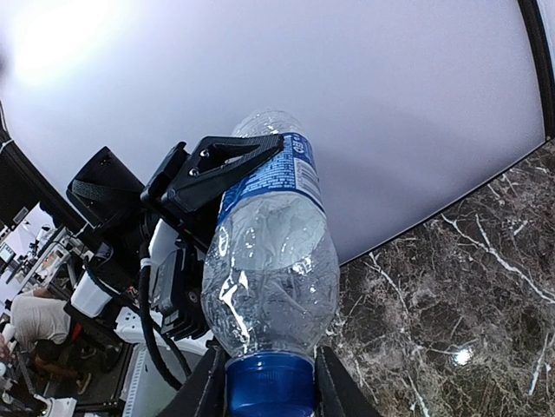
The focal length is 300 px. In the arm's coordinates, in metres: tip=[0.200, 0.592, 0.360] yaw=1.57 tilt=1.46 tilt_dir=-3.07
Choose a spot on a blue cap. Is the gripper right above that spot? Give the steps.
Blue cap: at (270, 384)
Going straight down, the gripper lands at: (270, 360)
Error right in the picture ≈ 0.003 m
Error up in the picture ≈ -0.012 m
Picture right, in the arm's axes = (cos(yaw), sin(yaw)) = (cos(1.57), sin(1.57)) = (0.001, 1.000)
Picture up, in the arm's axes = (-sin(yaw), cos(yaw)) = (-1.000, 0.001)
Move = error right × picture right + error up × picture up = 0.003 × (0.001, 1.000) + (-0.012) × (-1.000, 0.001) = (0.012, 0.003) m
Target = tip + move = (0.200, 0.592) + (0.012, 0.003) = (0.212, 0.595) m
Distance to move = √(0.012² + 0.003²) = 0.012 m
Lined up (within 0.02 m)? 0.012 < 0.02, so yes
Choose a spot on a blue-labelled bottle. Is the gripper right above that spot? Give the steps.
Blue-labelled bottle: at (270, 282)
Going straight down, the gripper lands at: (270, 360)
Error right in the picture ≈ 0.006 m
Error up in the picture ≈ 0.028 m
Picture right, in the arm's axes = (cos(yaw), sin(yaw)) = (cos(1.57), sin(1.57)) = (0.001, 1.000)
Picture up, in the arm's axes = (-sin(yaw), cos(yaw)) = (-1.000, 0.001)
Move = error right × picture right + error up × picture up = 0.006 × (0.001, 1.000) + 0.028 × (-1.000, 0.001) = (-0.028, 0.006) m
Target = tip + move = (0.200, 0.592) + (-0.028, 0.006) = (0.172, 0.598) m
Distance to move = √((-0.028)² + 0.006²) = 0.029 m
Lined up (within 0.02 m)? 0.029 ≥ 0.02, so no
